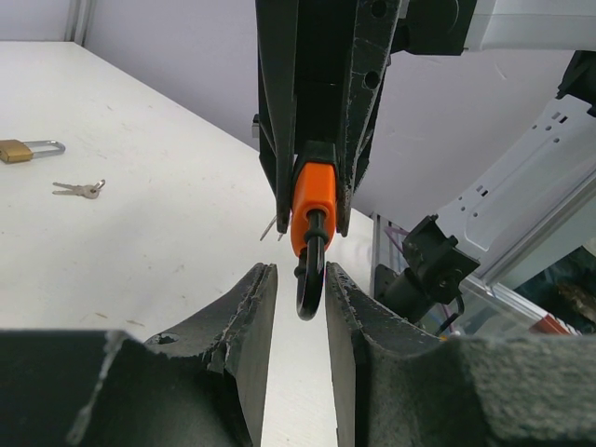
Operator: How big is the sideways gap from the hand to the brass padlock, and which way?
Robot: Left: 0.309 metres.
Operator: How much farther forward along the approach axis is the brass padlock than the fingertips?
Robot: Approximately 0.227 metres.
